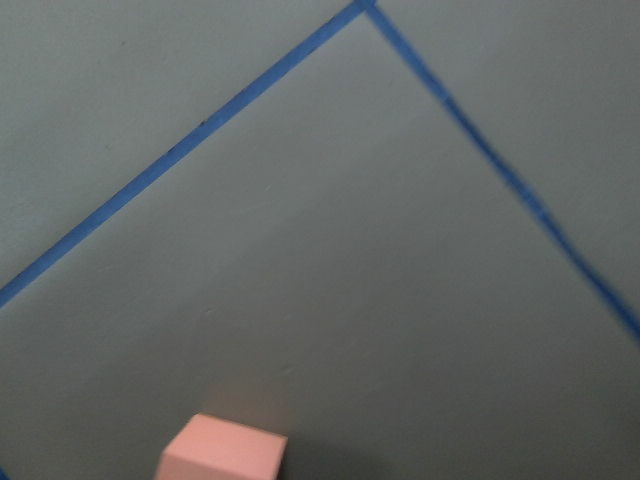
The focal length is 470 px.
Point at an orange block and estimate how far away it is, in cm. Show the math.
Location: (214, 449)
Opposite edges: (167, 447), (284, 447)
Apparent size = 284 - 167 = 117 px
True size: about 7.4 cm
Distance from the camera = focal length * true size / apparent size = 470 * 7.4 / 117 = 29.7 cm
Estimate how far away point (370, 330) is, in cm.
30.7
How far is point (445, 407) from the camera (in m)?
0.30
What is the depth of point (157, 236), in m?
0.32
